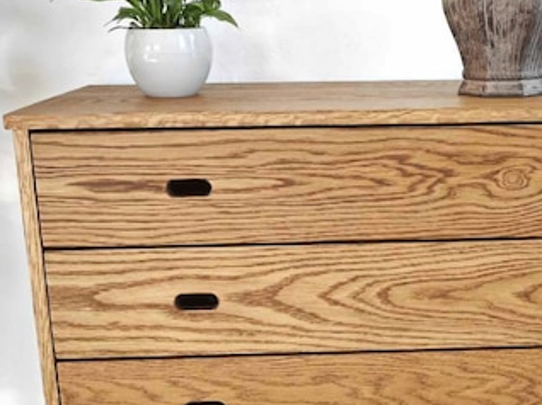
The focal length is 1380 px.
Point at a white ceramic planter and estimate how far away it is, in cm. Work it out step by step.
Pixel: (167, 60)
Edges: (125, 53), (210, 63)
Apparent size = sqrt((210 - 125)^2 + (63 - 53)^2) = 86 px
True size: about 11.4 cm
Depth = focal length * true size / apparent size = 1380 * 11.4 / 86 = 182.9 cm
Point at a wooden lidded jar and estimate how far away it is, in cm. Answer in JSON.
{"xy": [503, 11], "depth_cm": 177.7}
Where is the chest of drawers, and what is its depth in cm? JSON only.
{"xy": [389, 283], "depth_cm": 177.0}
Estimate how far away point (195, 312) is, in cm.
177.9
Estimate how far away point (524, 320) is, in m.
1.785
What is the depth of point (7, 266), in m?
2.164
